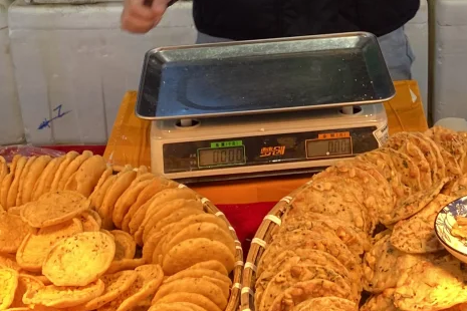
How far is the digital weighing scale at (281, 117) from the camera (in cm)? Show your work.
Endpoints: (136, 110), (394, 91)
Real size: about 36.3 cm
Size in pixels = sqrt((394 - 136)^2 + (110 - 91)^2) = 259 px
Focal length: about 1090 px
Depth = focal length * real size / size in pixels = 1090 * 36.3 / 259 = 152.8 cm
